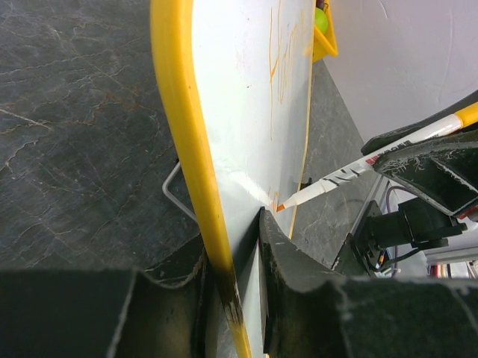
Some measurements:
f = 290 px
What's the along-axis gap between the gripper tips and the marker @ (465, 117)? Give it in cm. 6.6
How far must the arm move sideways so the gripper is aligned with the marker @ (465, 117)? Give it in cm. right 14.3
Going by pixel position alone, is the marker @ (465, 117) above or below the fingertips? above
